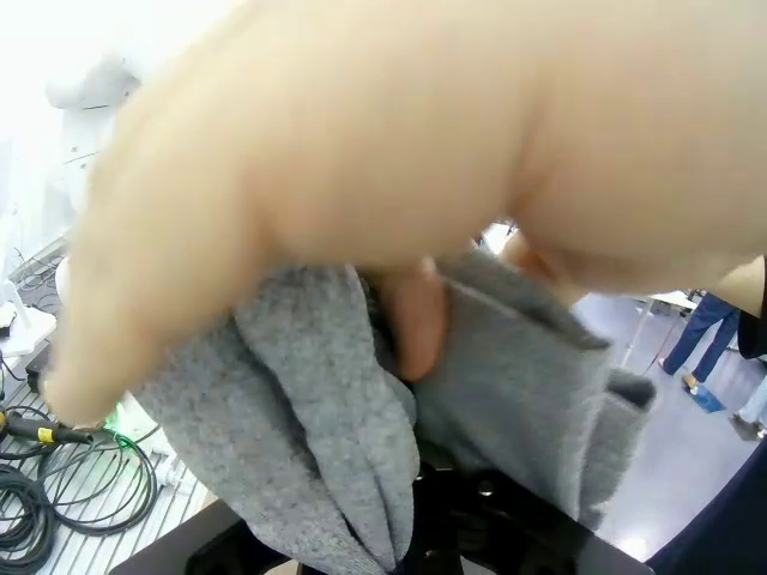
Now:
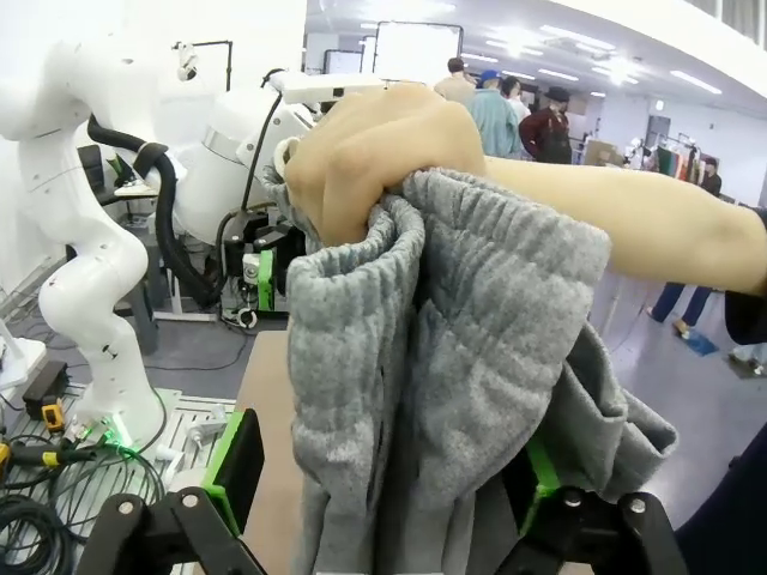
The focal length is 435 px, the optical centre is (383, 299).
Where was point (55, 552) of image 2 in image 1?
[37, 529]
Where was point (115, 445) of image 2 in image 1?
[113, 431]
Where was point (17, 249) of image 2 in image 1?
[40, 218]
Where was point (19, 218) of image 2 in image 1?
[47, 187]
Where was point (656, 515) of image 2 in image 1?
on the gripper
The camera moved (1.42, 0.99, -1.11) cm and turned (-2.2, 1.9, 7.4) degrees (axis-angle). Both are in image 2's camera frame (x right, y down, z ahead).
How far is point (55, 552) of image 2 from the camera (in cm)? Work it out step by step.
Match in image 1: (37, 529)
Lens distortion: too large to triangulate
Depth by eye ≈ 46.8 cm
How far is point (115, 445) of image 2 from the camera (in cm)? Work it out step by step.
Match in image 1: (113, 431)
Lens distortion: too large to triangulate
Depth by eye ≈ 68.8 cm
